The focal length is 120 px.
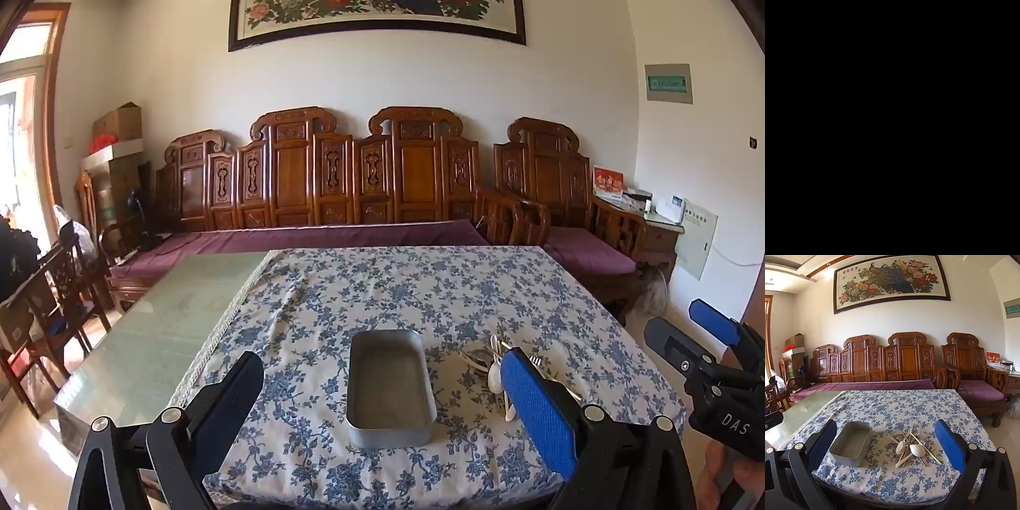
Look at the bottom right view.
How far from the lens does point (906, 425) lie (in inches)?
21.63

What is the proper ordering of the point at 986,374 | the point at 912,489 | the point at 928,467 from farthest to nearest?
the point at 986,374
the point at 928,467
the point at 912,489

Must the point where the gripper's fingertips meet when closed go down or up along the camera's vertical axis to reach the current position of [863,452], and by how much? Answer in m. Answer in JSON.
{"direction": "down", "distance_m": 0.201}

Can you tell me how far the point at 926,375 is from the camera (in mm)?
1551

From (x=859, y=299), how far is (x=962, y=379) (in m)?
1.910

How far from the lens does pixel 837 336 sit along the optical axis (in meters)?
1.729

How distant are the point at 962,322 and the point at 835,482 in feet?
6.628

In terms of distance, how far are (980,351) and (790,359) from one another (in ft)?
9.942

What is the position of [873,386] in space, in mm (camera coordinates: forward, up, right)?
(1455, -51, -227)

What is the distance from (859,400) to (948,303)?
171.4 cm

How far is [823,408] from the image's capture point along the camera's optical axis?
2.429 ft

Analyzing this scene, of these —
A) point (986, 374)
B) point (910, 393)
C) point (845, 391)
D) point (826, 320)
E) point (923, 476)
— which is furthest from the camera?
point (826, 320)

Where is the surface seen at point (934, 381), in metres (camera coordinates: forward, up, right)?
(1.400, 0.016, 0.511)

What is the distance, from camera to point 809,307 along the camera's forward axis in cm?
160.4

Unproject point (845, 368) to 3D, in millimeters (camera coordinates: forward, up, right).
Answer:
(1750, 214, -717)

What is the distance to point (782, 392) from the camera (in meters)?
1.346

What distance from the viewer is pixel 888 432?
20.24 inches

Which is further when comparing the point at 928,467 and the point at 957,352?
the point at 957,352

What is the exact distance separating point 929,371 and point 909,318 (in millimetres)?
781

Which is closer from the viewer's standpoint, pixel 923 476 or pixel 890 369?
pixel 923 476

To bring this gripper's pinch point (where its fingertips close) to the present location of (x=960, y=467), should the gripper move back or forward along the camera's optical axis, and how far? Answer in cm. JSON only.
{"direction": "back", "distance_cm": 7.1}

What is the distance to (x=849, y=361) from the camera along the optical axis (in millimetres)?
1730

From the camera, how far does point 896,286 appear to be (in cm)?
135.2

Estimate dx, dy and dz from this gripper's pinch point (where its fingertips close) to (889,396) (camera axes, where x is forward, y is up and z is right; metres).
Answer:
(0.753, -0.065, -0.015)

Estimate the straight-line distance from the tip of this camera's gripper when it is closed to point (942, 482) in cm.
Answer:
32.6

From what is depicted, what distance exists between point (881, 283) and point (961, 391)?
70.75 inches
